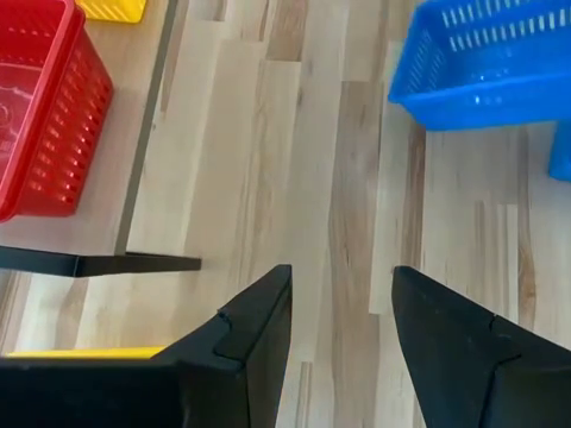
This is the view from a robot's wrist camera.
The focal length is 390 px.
Between point (182, 137) and point (453, 272), the object deeper in the scene is point (182, 137).
Between point (554, 109) and point (226, 111), the object deeper in the scene is point (226, 111).
The range from the camera to point (446, 50) is 378 millimetres.
Taking depth into account, point (453, 272) and point (226, 111) are 278 millimetres apart.
The distance separating point (248, 71) and point (205, 252) is roughly 196 millimetres.
The depth of point (205, 252) is 378 millimetres.
